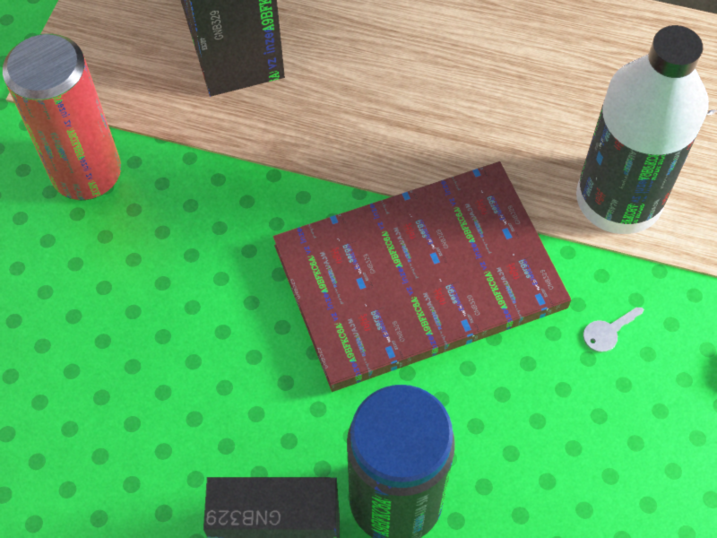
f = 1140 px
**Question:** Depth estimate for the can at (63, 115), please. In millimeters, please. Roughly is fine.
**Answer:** Looks like 750mm.

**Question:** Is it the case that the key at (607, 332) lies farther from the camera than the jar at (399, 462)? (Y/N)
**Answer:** Y

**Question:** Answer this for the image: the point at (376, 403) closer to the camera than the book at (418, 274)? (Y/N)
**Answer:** Y

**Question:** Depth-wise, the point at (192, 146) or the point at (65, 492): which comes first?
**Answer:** It looks like the point at (65, 492) is nearer.

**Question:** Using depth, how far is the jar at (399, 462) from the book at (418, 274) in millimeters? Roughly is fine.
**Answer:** Around 210mm.

